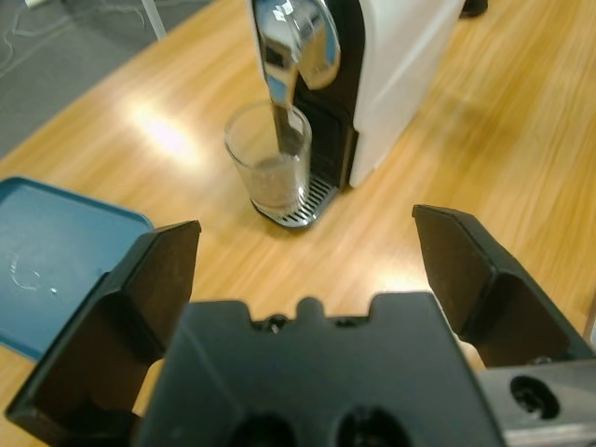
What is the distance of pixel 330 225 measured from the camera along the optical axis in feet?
1.038

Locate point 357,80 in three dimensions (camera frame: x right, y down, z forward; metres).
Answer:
(0.036, -0.111, 0.190)

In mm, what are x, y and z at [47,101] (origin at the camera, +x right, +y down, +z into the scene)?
(-1411, -770, 1472)

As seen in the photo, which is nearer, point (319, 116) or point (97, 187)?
point (319, 116)

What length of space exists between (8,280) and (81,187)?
0.422 feet

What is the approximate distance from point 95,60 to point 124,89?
5.750 ft

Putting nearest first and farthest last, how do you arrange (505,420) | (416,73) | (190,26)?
(505,420)
(416,73)
(190,26)

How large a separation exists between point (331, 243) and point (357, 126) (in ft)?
0.418

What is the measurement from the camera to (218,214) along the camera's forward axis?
324mm

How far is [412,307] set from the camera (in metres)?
0.055

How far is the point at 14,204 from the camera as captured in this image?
0.328 metres

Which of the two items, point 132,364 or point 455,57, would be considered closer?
point 132,364

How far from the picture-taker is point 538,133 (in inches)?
14.34

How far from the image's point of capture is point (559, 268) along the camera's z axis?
292 mm

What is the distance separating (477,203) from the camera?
1.063 ft

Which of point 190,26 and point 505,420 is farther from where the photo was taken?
point 190,26

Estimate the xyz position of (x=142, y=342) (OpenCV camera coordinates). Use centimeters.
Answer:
(-4.8, 3.0, 8.1)

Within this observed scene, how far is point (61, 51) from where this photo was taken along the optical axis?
1.649 metres

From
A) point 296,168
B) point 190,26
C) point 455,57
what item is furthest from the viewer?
point 190,26

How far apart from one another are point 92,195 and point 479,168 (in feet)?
1.569

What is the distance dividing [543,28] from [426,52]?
1.369 ft

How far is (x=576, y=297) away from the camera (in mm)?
279

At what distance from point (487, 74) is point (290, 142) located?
349 mm
